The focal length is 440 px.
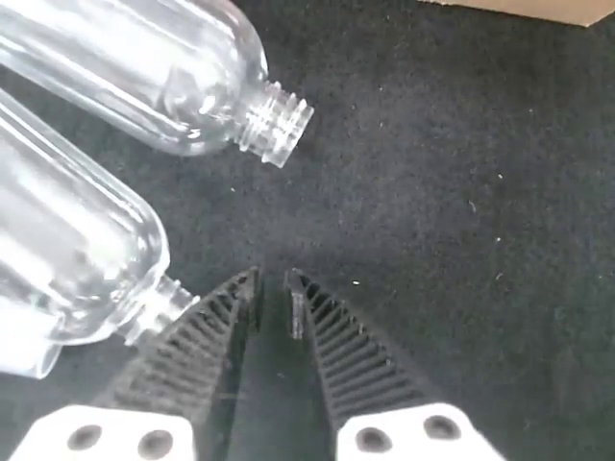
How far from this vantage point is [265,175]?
0.435ft

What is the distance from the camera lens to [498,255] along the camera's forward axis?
14.1 cm

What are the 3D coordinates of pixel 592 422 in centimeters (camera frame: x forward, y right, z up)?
(14.5, 9.7, -6.6)

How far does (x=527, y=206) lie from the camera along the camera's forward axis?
0.469 feet

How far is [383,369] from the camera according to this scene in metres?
0.091

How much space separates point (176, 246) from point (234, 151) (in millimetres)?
33

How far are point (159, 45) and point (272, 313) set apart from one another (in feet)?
0.259

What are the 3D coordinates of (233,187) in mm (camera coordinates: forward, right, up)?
(131, -21, 11)

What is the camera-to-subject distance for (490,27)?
0.142 metres

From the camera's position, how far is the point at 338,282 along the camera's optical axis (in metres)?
0.134

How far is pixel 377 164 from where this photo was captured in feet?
0.448

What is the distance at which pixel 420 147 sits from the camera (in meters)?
0.138

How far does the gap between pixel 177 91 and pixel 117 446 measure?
0.276 feet

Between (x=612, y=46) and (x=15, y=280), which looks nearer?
(x=15, y=280)

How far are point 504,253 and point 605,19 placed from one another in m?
0.087

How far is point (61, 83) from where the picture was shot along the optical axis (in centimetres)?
11.7

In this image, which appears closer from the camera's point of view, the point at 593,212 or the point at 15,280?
the point at 15,280

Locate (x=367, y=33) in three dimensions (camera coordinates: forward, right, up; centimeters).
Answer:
(13.7, 2.0, 6.0)

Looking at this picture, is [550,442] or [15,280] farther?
[550,442]

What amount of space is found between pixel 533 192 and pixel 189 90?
11.2 centimetres

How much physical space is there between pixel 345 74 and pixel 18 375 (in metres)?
0.128
